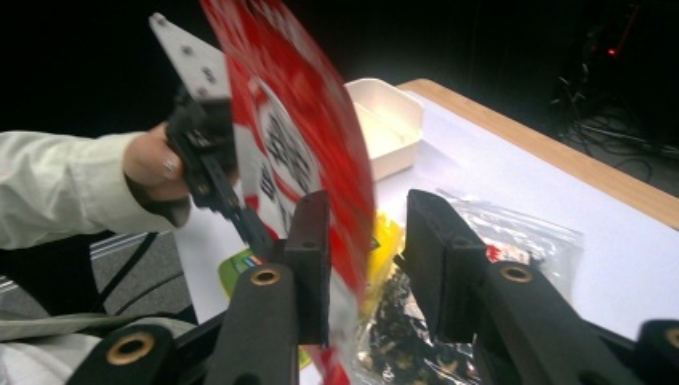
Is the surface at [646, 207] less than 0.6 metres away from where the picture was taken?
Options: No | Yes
Yes
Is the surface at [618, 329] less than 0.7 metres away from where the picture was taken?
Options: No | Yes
Yes
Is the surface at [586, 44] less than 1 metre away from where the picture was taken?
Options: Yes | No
No
